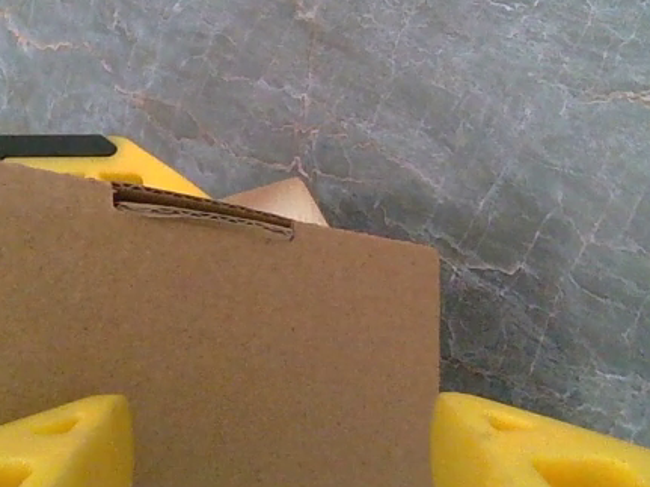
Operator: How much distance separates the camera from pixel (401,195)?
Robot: Approximately 23.4 cm.
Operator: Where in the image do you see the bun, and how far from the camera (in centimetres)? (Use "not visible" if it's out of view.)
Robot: not visible
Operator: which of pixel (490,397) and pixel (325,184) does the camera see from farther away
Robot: Pixel (325,184).
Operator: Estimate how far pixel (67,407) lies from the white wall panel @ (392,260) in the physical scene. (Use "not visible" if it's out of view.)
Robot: not visible
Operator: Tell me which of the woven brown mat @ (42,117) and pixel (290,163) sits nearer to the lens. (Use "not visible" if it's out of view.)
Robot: not visible
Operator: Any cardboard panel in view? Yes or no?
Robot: Yes.
